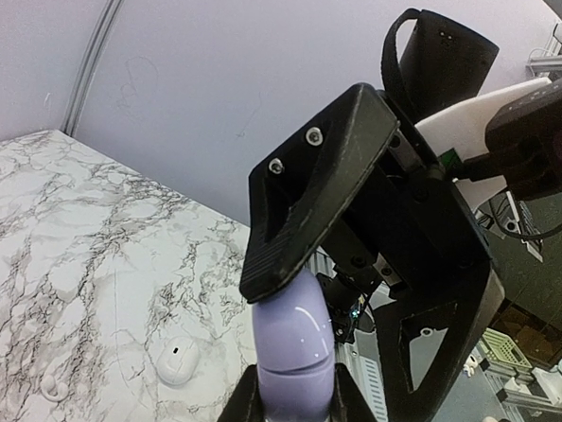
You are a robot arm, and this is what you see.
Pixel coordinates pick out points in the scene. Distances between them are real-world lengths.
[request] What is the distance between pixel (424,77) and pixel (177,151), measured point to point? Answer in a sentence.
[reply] A straight line from pixel (424,77) to pixel (177,151) would be 67.2cm long.
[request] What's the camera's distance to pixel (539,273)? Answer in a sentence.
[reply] Relative to the camera, pixel (539,273) sits at a depth of 260.5cm.
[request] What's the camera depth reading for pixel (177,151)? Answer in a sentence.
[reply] The distance between the camera and pixel (177,151) comes out to 74.0cm.
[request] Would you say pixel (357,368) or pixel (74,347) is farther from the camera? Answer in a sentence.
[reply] Depth comparison of pixel (357,368) and pixel (74,347): the farther is pixel (357,368).
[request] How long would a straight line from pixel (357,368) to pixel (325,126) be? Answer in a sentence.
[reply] The distance separating pixel (357,368) and pixel (325,126) is roughly 46.6cm.
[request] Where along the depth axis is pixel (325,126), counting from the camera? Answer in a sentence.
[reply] The camera is separated from pixel (325,126) by 11.0cm.
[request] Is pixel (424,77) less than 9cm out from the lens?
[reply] No
